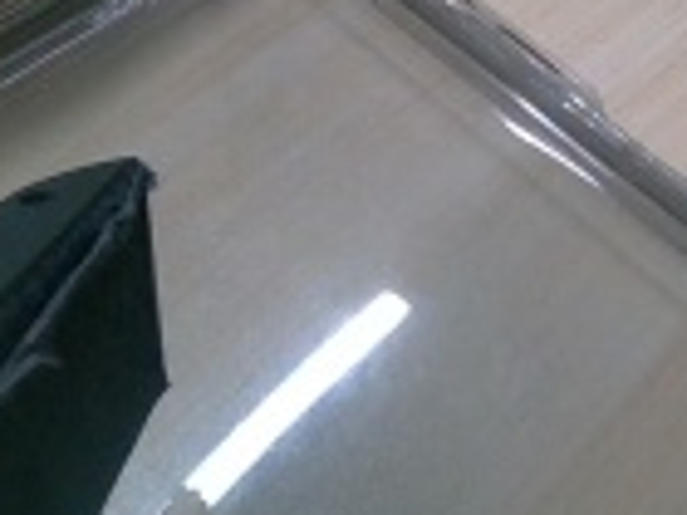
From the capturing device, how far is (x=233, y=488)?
14.4cm

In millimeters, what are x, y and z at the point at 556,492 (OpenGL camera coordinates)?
(30, -32, -147)

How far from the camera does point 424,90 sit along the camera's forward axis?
0.176 m

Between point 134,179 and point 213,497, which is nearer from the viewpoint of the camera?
point 134,179

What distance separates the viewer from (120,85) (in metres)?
0.171

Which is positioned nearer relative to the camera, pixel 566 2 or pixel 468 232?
pixel 468 232

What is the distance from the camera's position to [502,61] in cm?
18.1

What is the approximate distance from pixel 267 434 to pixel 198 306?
0.069 ft

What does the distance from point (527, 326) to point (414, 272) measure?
1.9 centimetres

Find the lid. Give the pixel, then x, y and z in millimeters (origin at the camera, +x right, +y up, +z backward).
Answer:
(532, 296), at (29, -6, -160)

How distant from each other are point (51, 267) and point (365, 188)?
0.090m

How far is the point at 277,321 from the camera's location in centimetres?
15.5

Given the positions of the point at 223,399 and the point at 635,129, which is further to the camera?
the point at 635,129

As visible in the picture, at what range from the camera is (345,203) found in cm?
16.5

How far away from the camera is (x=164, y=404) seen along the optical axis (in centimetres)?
14.8

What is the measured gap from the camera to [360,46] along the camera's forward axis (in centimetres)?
17.9

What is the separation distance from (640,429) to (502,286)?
0.094 feet

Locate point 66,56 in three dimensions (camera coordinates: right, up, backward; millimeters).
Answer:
(-44, 32, -172)
